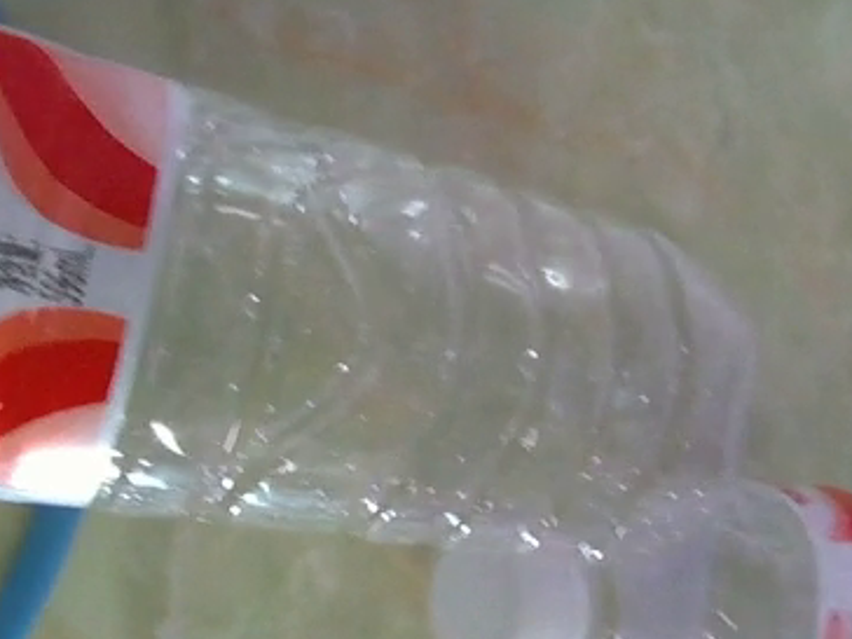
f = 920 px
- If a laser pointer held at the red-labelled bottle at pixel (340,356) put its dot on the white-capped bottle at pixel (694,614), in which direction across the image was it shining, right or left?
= right
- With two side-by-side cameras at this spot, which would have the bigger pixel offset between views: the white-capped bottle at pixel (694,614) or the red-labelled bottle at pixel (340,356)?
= the red-labelled bottle
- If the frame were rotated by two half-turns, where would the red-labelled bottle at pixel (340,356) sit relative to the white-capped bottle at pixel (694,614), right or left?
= left
